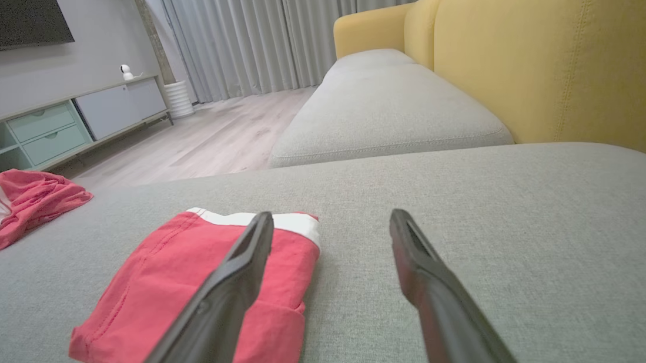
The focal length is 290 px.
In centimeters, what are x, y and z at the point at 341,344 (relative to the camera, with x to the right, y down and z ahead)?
(1.2, 11.1, 19.1)

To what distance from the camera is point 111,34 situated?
2764 millimetres

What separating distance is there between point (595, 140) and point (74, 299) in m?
0.790

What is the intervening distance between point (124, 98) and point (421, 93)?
8.336 ft

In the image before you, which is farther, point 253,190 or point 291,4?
point 291,4

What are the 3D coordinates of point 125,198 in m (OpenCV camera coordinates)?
(-0.335, 0.029, 0.491)

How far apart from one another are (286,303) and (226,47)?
4.093m

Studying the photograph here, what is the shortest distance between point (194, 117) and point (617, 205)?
3.497 metres

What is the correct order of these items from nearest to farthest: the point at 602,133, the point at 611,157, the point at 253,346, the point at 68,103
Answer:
the point at 253,346, the point at 611,157, the point at 602,133, the point at 68,103

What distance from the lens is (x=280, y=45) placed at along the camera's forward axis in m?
3.623

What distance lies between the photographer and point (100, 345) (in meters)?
0.175

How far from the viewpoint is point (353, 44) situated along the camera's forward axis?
2.681 metres

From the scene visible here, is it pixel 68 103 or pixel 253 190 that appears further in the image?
pixel 68 103

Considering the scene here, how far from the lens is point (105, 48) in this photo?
270.3 centimetres

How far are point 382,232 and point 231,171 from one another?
1.429 meters

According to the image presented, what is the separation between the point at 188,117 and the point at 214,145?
1.430 m

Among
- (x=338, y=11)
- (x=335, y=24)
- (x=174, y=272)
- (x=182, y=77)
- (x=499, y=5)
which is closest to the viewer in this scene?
(x=174, y=272)

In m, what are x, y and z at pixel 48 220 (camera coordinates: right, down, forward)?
(-0.457, 0.065, 0.471)

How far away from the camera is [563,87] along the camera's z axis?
497 millimetres

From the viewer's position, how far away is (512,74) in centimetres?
63.2

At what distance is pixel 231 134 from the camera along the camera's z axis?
2.264 metres

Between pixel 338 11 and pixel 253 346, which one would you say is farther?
pixel 338 11

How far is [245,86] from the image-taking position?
388.4 cm
